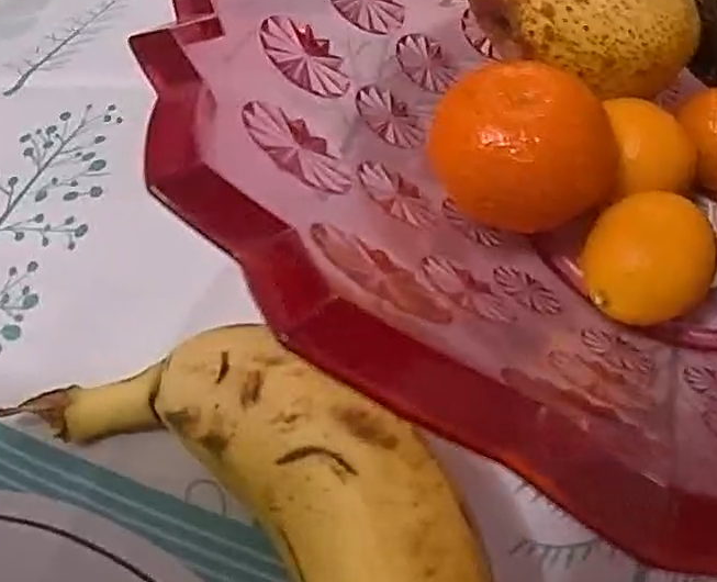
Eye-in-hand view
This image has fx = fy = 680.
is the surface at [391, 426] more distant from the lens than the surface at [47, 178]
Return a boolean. False
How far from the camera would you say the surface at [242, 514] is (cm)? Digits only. 13.5
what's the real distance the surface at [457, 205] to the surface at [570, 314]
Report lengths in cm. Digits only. 4.0
